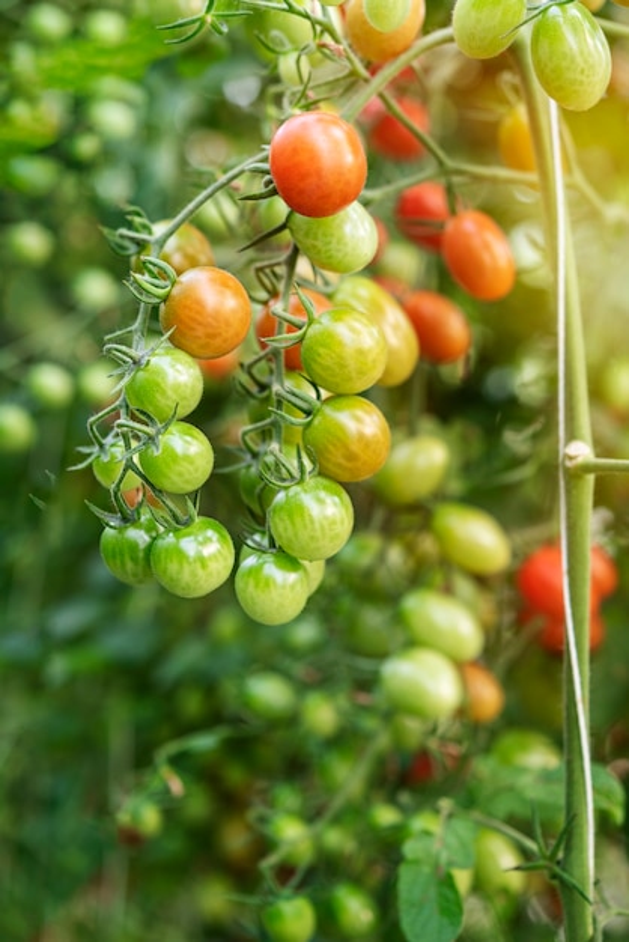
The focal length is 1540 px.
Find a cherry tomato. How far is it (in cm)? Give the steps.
Pixel: (387, 324)
Opposite edges: (354, 276), (411, 372)
Size in pixels = sqrt((411 - 354)^2 + (372 - 276)^2) = 112 px
True size ≈ 3.7 cm
Depth = focal length * true size / size in pixels = 1540 * 3.7 / 112 = 50.9 cm
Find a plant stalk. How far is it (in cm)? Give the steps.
Pixel: (574, 512)
Opposite edges: (521, 38), (589, 941)
Size in pixels = sqrt((589 - 521)^2 + (941 - 38)^2) = 906 px
True size ≈ 27.3 cm
Depth = focal length * true size / size in pixels = 1540 * 27.3 / 906 = 46.4 cm
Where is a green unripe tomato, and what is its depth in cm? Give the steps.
Pixel: (337, 238)
Opposite edges: (291, 233), (376, 243)
Size in pixels = sqrt((376 - 291)^2 + (243 - 233)^2) = 86 px
True size ≈ 2.5 cm
Depth = focal length * true size / size in pixels = 1540 * 2.5 / 86 = 44.8 cm
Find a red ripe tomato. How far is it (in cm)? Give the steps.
Pixel: (318, 163)
Opposite edges: (306, 112), (330, 214)
Size in pixels = sqrt((330 - 306)^2 + (214 - 112)^2) = 105 px
True size ≈ 2.9 cm
Depth = focal length * true size / size in pixels = 1540 * 2.9 / 105 = 42.5 cm
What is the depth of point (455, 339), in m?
0.608
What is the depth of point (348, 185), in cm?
43.2
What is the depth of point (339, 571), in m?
0.669
